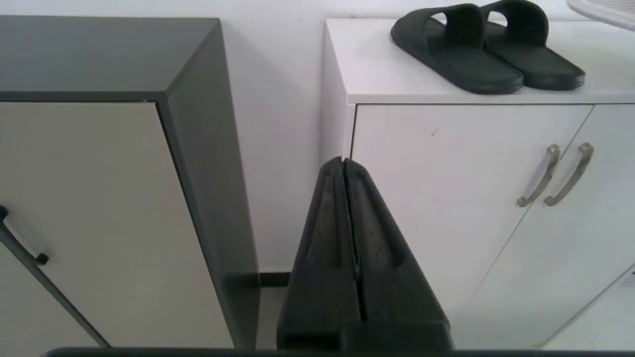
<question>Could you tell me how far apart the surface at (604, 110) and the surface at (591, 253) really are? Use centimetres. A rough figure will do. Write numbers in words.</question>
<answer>Twenty-eight centimetres.</answer>
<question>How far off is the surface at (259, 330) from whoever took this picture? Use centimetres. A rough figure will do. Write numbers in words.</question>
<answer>Seventy-eight centimetres.</answer>
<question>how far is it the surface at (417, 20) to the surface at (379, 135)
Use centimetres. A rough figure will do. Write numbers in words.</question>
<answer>Thirteen centimetres.</answer>
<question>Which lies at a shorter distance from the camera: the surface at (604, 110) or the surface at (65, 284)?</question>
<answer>The surface at (604, 110).</answer>
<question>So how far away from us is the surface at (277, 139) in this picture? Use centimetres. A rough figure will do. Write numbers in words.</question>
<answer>Fifty-seven centimetres.</answer>
